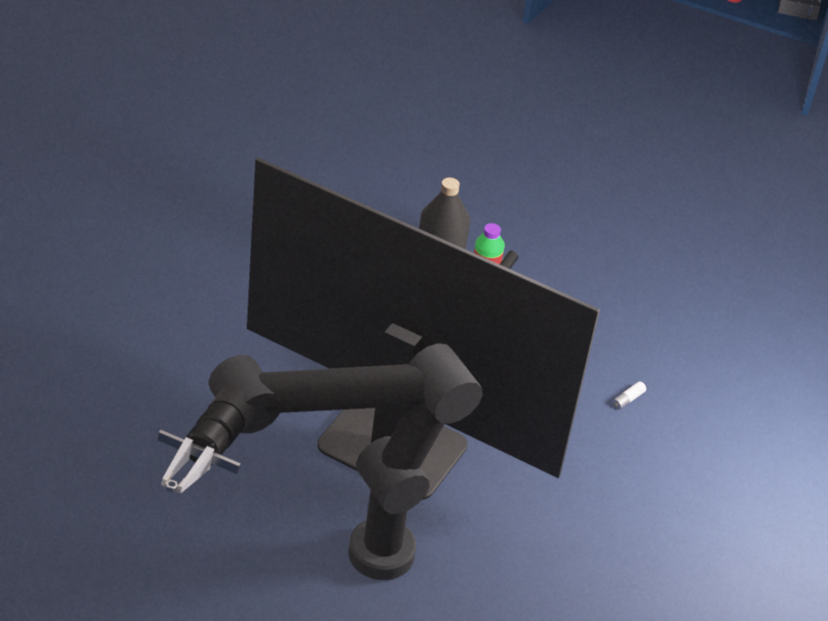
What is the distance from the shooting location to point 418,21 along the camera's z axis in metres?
3.963

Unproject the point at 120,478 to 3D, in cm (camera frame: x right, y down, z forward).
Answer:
(-48.2, 27.6, 290.2)

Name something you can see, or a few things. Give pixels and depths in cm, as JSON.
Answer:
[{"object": "battery", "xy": [629, 395], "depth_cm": 313.5}]

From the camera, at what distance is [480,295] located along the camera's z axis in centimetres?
269.7

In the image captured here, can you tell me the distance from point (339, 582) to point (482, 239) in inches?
30.99

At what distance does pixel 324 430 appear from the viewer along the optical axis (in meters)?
3.026

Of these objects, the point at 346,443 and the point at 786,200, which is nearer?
the point at 346,443

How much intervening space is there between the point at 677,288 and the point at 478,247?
405mm

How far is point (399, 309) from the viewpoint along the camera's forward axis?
2805 millimetres

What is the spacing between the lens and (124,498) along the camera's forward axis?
287.1cm

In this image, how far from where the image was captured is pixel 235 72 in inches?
147.65

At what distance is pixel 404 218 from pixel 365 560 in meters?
0.885

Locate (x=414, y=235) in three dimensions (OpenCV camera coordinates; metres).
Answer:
(0.001, -0.115, 2.694)

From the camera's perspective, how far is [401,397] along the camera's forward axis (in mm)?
2600

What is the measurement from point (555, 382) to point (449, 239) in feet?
1.503

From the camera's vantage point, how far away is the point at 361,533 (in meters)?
2.824

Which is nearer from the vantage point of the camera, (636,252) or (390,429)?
(390,429)

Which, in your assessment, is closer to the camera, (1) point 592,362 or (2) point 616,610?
(2) point 616,610
